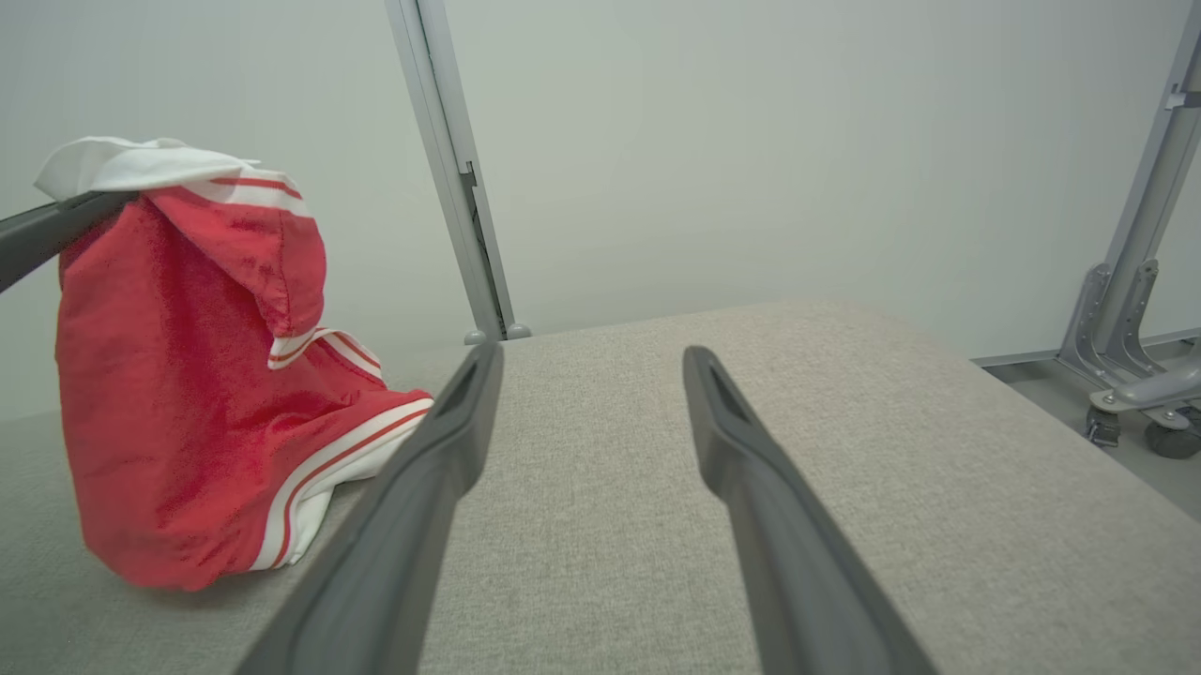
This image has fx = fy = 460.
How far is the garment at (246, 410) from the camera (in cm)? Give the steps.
Real span ≈ 19.9 cm
Edges: (220, 156), (263, 568)
Span in pixels = √((263 − 220)² + (568 − 156)²) = 414 px
Distance = focal length × real span / span in pixels = 460 × 19.9 / 414 = 22.1 cm
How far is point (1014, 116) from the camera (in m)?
0.605
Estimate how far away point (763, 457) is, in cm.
7.6
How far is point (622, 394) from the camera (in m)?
0.332
